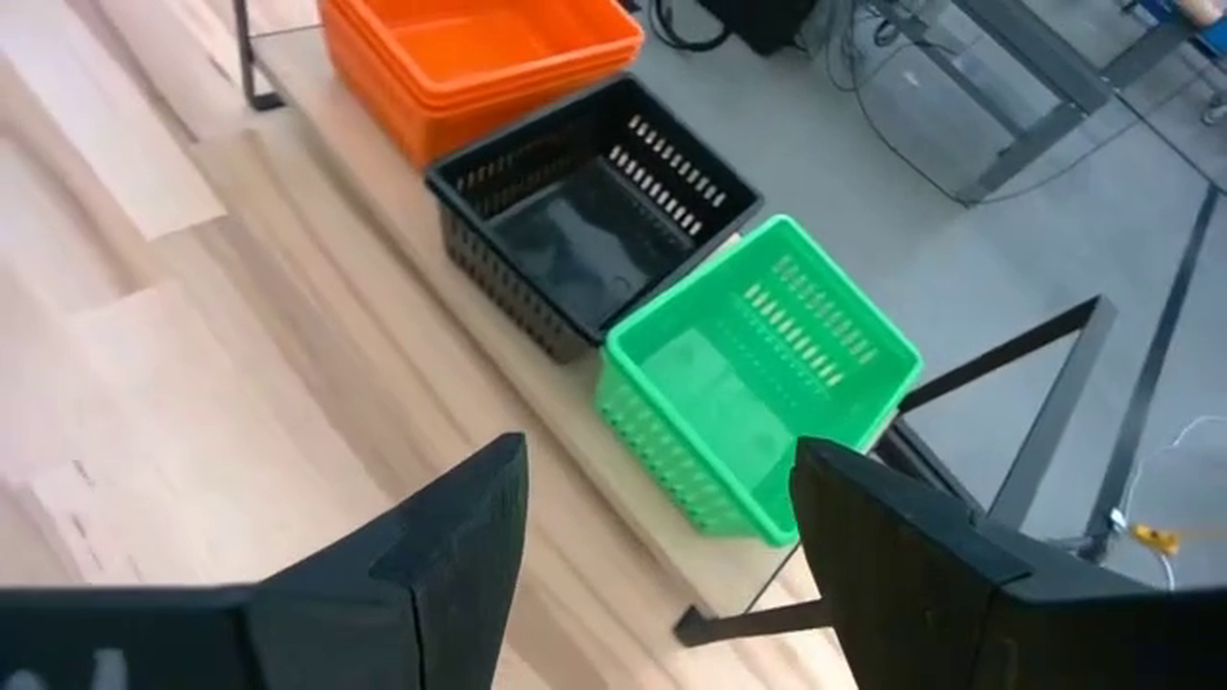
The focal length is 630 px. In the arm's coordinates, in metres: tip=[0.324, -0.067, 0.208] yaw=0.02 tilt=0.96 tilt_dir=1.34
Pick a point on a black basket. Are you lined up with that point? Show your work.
Black basket: pixel (589, 198)
Where the gripper would land if lowered straight down: (470, 630)
Gap right in the image ≈ 0.037 m
Gap up in the image ≈ 0.238 m
Image right, in the arm's axes = (cos(yaw), sin(yaw)) = (cos(0.02), sin(0.02)) = (1.000, 0.020)
Image up, in the arm's axes = (-sin(yaw), cos(yaw)) = (-0.020, 1.000)
Move = gap right * image right + gap up * image up = 0.037 * (1.000, 0.020) + 0.238 * (-0.020, 1.000) = (0.032, 0.239) m
Goal = tip + move = (0.324, -0.067) + (0.032, 0.239) = (0.356, 0.172) m
Distance to move = sqrt(0.032^2 + 0.239^2) = 0.241 m
Lined up (within 0.02 m)? 0.241 >= 0.02, so no
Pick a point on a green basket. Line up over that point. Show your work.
Green basket: pixel (760, 361)
Where the gripper would land if lowered straight down: (470, 630)
Gap right in the image ≈ 0.148 m
Gap up in the image ≈ 0.149 m
Image right, in the arm's axes = (cos(yaw), sin(yaw)) = (cos(0.02), sin(0.02)) = (1.000, 0.020)
Image up, in the arm's axes = (-sin(yaw), cos(yaw)) = (-0.020, 1.000)
Move = gap right * image right + gap up * image up = 0.148 * (1.000, 0.020) + 0.149 * (-0.020, 1.000) = (0.145, 0.152) m
Goal = tip + move = (0.324, -0.067) + (0.145, 0.152) = (0.469, 0.085) m
Distance to move = sqrt(0.145^2 + 0.152^2) = 0.210 m
Already lined up (within 0.02 m)? 0.210 >= 0.02, so no
